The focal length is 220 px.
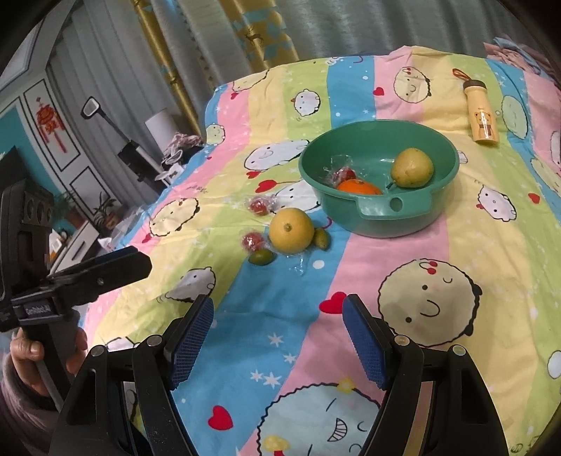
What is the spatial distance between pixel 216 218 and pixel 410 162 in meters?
0.33

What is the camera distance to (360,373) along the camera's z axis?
14.1cm

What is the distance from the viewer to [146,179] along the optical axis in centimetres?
124.3

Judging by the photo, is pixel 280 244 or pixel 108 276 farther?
pixel 280 244

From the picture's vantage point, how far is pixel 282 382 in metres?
0.16

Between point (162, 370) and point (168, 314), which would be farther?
point (168, 314)

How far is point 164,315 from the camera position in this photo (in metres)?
0.25

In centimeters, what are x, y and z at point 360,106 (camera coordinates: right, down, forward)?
(19.9, -32.6, 42.9)

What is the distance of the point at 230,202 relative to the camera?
0.40m

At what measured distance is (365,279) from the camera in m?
0.20

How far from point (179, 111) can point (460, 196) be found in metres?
1.43

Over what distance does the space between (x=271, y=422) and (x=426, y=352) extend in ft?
0.47

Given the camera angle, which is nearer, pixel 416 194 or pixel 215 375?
pixel 416 194

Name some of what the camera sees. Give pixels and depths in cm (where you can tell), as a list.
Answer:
- big yellow citrus [290, 230]: 22.9 cm
- wrapped red fruit [344, 174]: 28.9 cm
- pear [412, 167]: 23.6 cm
- yellow bottle [480, 116]
- green bowl [382, 175]: 29.7 cm

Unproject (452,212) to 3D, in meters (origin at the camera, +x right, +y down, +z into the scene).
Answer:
(0.222, -0.036, 0.210)

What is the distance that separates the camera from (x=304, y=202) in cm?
32.6

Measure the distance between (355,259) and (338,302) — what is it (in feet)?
0.18

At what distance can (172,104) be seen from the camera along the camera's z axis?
1.04 m
